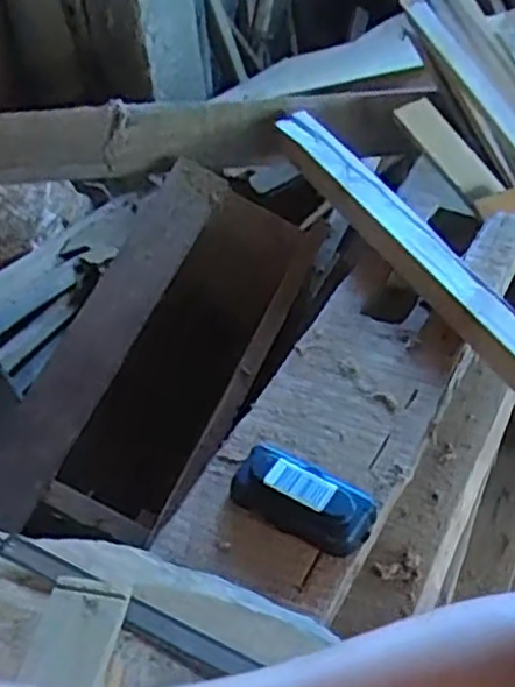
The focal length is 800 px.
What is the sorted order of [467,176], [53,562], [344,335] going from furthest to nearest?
[467,176] > [344,335] > [53,562]

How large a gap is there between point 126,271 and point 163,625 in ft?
1.420

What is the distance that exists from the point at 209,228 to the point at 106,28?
0.640 meters

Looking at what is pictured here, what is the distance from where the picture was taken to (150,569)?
56.0cm

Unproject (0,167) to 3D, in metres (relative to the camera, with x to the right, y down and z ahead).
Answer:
(-0.281, -0.193, 0.907)

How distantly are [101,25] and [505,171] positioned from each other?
2.716 feet

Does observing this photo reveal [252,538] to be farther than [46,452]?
No

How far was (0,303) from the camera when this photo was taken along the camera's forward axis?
1.088 m

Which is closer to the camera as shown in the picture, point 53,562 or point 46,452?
point 53,562

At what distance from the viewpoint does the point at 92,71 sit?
150.0 cm

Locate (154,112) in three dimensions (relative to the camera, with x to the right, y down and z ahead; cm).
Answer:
(-11.5, -25.9, 92.0)

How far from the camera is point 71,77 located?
4.826ft

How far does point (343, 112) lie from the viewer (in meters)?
0.964

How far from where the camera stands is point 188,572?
560 millimetres

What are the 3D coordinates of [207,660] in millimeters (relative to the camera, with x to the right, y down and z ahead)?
(-32, 202, 507)

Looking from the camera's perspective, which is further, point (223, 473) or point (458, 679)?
point (223, 473)

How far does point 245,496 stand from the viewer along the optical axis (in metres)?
0.602

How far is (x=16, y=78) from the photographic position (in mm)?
1432

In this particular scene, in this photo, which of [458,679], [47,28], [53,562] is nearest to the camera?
[458,679]

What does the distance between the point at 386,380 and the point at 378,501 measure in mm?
123

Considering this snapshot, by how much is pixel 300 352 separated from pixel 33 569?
0.287 meters

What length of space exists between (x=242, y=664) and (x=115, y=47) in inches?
47.31

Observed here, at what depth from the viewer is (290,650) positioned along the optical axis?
1.652 ft
